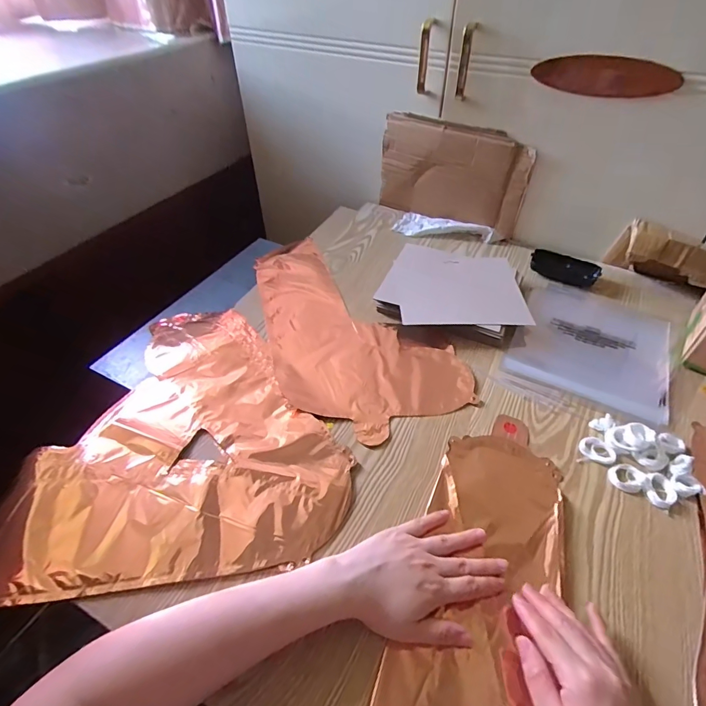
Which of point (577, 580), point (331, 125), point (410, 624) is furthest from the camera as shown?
point (331, 125)

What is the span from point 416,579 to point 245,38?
1111 mm

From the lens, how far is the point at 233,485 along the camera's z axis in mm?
452

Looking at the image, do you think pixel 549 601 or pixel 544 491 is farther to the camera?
pixel 544 491

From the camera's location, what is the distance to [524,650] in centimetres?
32.7

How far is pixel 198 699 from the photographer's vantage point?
30.5 centimetres

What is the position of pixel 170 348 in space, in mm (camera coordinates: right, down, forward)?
(-261, -6, 595)

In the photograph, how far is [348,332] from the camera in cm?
62.5

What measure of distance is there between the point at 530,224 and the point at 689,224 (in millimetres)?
244

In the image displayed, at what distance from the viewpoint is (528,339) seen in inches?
24.12

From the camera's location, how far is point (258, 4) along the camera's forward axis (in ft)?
3.033

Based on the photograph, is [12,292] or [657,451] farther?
[12,292]

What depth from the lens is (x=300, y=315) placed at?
25.94 inches

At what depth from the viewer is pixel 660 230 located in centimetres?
67.7

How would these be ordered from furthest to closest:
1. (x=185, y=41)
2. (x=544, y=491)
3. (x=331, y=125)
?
(x=331, y=125)
(x=185, y=41)
(x=544, y=491)

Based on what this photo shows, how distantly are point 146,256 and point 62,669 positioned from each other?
0.839 metres

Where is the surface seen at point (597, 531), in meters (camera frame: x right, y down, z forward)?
(0.248, 0.181, 0.420)

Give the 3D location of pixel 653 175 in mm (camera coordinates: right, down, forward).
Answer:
(488, -288, 669)

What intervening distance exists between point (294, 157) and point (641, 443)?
1145mm

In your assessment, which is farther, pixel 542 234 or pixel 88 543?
pixel 542 234

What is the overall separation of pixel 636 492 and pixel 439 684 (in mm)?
287

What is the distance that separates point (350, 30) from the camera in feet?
3.671

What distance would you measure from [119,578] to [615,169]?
884 mm
